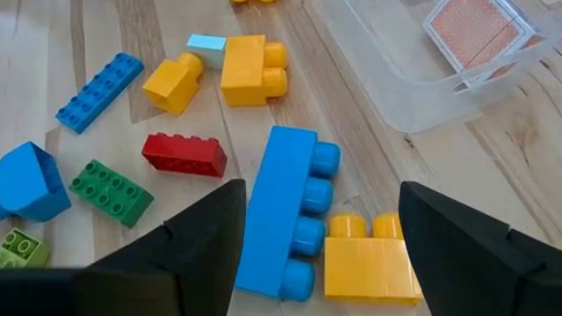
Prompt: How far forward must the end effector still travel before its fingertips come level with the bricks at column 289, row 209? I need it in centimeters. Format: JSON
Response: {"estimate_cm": 14.2}

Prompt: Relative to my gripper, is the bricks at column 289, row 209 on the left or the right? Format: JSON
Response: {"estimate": "left"}

